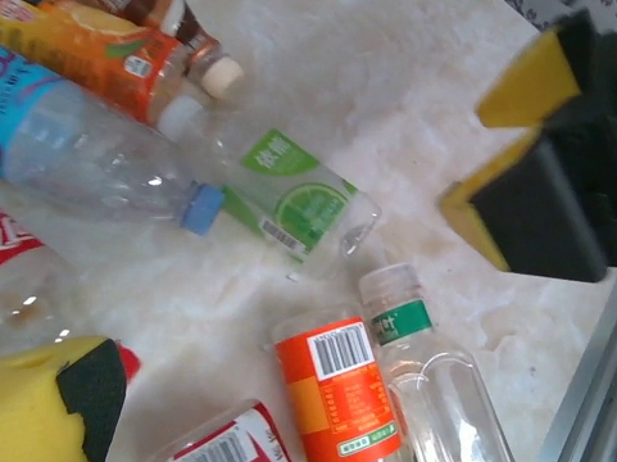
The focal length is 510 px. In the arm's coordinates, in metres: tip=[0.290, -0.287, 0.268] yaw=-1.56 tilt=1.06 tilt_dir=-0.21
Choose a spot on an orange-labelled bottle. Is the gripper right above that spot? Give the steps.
Orange-labelled bottle: pixel (340, 385)
Spot straight below the gripper: (232, 447)
Offset right in the picture ≈ 0.054 m
Offset up in the picture ≈ 0.032 m
Picture right, in the arm's axes = (cos(yaw), sin(yaw)) = (cos(-1.56), sin(-1.56)) = (0.011, -1.000)
Picture up, in the arm's axes = (-sin(yaw), cos(yaw)) = (1.000, 0.011)
Move = offset right · picture right + offset up · picture up = 0.054 · (0.011, -1.000) + 0.032 · (1.000, 0.011) = (0.033, -0.054) m
Target = tip + move = (0.290, -0.287) + (0.033, -0.054) = (0.323, -0.341) m
Length of the move = √(0.033² + (-0.054)²) = 0.063 m
Lined up (within 0.02 m)? 0.063 ≥ 0.02, so no
